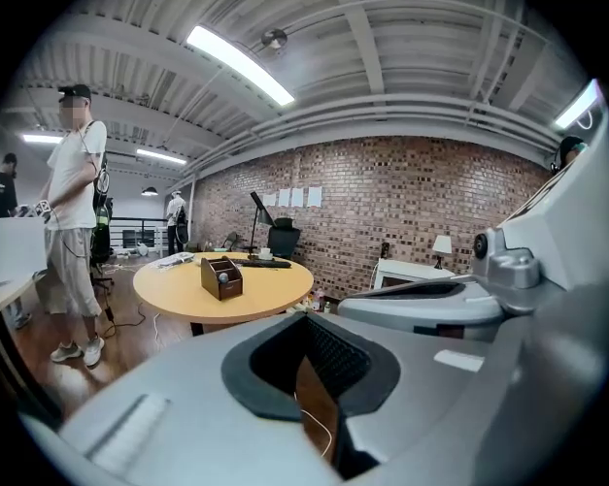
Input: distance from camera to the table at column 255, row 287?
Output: Roughly 2.0ft.
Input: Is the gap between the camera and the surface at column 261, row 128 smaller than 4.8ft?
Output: Nope.
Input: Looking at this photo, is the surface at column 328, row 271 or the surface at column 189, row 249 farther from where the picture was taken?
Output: The surface at column 189, row 249.
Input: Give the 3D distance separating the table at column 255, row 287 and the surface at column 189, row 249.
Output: Roughly 15.0ft.
